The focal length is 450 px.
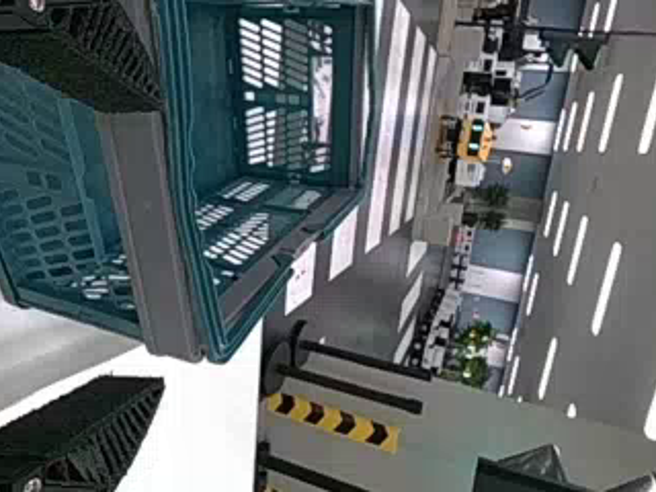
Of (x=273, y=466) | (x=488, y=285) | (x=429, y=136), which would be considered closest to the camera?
(x=273, y=466)

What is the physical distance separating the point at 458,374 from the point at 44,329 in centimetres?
1039.3

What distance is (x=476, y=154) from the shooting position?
6546 mm

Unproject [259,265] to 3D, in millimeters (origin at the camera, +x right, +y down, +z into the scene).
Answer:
(-52, 15, 336)

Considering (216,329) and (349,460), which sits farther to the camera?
(349,460)

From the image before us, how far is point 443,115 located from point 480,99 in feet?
6.335

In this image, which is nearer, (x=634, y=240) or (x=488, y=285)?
(x=634, y=240)

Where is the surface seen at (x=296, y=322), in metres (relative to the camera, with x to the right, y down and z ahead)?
(-0.205, 0.497, 2.880)

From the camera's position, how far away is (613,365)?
4.931 meters

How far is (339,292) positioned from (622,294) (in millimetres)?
3617

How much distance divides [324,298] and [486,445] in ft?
4.804

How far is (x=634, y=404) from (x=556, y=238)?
21.288 ft

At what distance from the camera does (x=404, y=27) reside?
13.179 feet

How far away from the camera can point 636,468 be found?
93.34 inches

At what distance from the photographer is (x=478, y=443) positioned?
244.6 centimetres

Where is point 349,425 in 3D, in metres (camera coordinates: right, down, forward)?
(0.121, 1.008, 2.491)

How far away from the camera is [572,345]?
6762 millimetres

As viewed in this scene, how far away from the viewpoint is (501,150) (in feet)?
41.826

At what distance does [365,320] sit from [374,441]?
236.4cm

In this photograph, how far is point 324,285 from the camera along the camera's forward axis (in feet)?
10.799

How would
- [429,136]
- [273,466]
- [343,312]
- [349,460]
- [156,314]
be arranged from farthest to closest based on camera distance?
[429,136] → [343,312] → [349,460] → [273,466] → [156,314]

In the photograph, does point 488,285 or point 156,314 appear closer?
point 156,314

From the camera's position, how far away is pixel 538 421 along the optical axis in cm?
270.6
